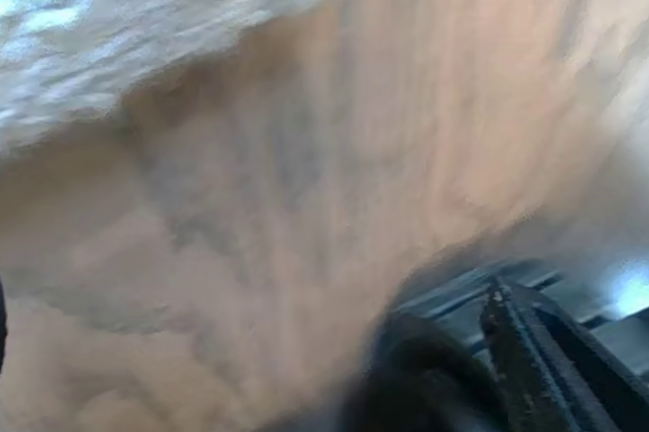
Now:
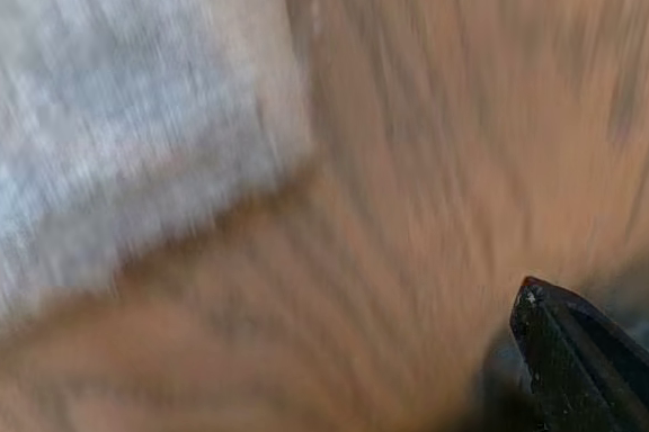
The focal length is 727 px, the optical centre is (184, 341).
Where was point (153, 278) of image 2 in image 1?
[133, 140]
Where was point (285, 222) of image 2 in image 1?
[274, 90]
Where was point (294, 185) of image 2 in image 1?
[295, 41]
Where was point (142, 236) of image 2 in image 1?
[134, 69]
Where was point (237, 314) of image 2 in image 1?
[196, 208]
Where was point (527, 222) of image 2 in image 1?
[465, 148]
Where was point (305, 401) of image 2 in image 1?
[230, 336]
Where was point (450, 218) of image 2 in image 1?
[408, 127]
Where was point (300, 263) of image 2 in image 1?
[271, 152]
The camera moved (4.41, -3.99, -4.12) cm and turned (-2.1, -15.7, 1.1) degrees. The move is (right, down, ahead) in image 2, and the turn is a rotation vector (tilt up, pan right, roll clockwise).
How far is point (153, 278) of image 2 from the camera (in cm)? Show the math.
In image 1: (133, 140)
Lens distortion: small
Without the rotation = (133, 140) rotated by (2.1, 15.7, -1.1) degrees = (331, 106)
Shift in x = 331 - 153 = 178 px
Pixels from centre = 331 - 184 = 147 px
Depth = (focal length × move right - pixels from centre × move ahead) / shift = (727 × 4.41 - 147 × (-4.12)) / 178 = (3206.07 - (-605.64)) / 178 = 3811.71 / 178 = 21.4 cm
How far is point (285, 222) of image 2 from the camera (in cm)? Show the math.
In image 1: (274, 90)
Lens distortion: small
Without the rotation = (274, 90) rotated by (2.1, 15.7, -1.1) degrees = (486, 35)
Shift in x = 486 - 285 = 201 px
Pixels from centre = 486 - 184 = 302 px
Depth = (focal length × move right - pixels from centre × move ahead) / shift = (727 × 4.41 - 302 × (-4.12)) / 201 = (3206.07 - (-1244.24)) / 201 = 4450.31 / 201 = 22.1 cm
